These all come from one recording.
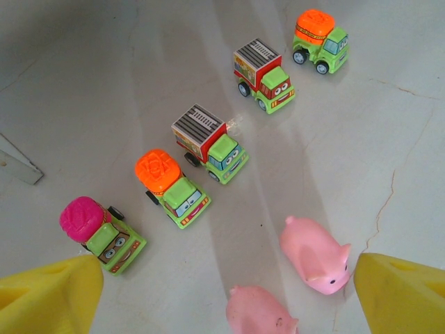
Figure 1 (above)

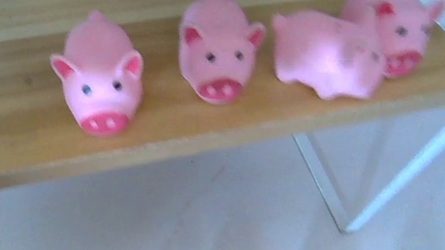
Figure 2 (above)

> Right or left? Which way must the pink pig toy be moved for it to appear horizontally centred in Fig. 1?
left
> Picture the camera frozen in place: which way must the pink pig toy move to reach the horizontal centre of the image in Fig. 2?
right
